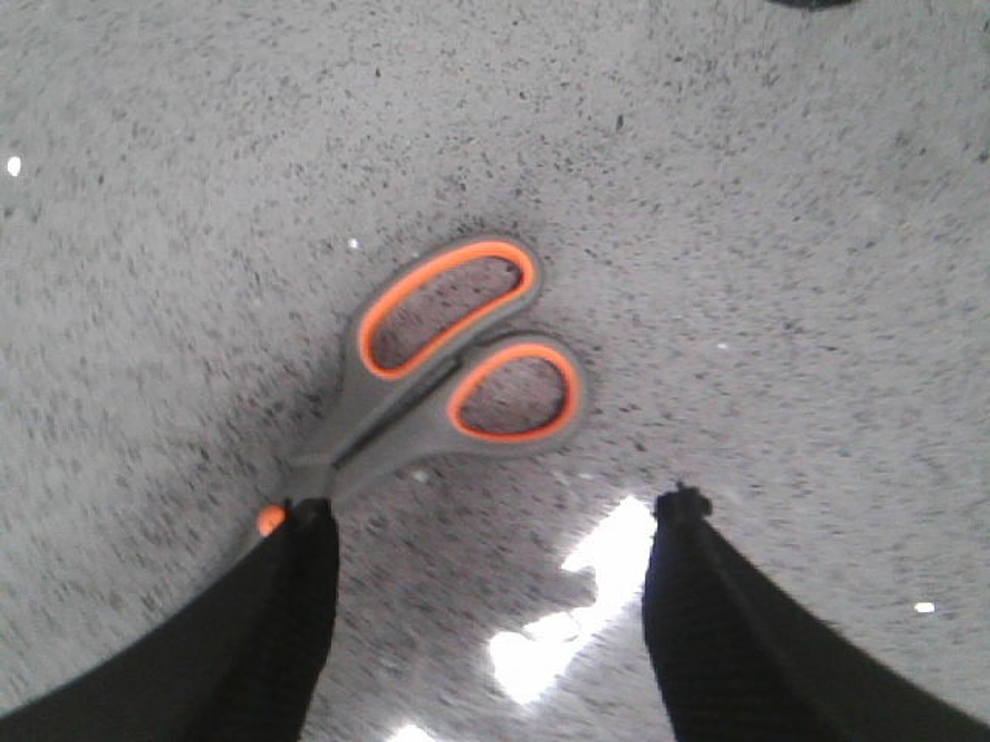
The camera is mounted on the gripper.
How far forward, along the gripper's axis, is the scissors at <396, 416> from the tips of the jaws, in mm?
Approx. 129 mm.
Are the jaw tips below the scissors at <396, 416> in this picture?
Yes.
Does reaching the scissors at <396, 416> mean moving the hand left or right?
left
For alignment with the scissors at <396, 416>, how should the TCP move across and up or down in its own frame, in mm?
30 mm left / 40 mm down.
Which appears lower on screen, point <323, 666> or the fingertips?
Point <323, 666>.
